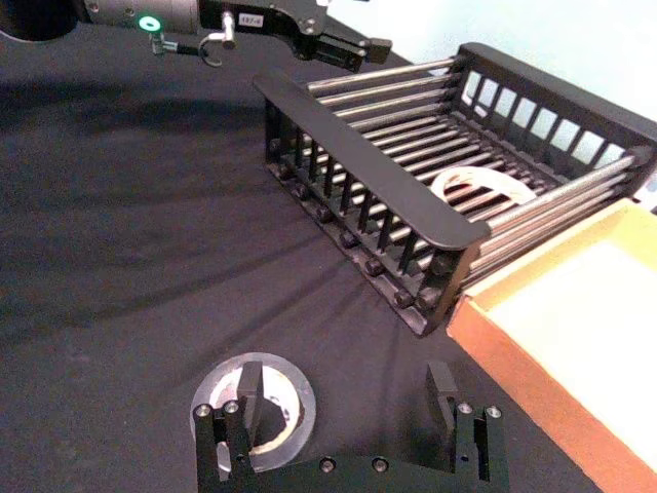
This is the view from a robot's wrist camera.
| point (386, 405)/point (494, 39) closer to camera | point (386, 405) |
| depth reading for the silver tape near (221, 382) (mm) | 205 |
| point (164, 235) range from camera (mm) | 304 |
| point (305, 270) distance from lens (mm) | 293 |
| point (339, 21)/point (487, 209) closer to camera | point (487, 209) |
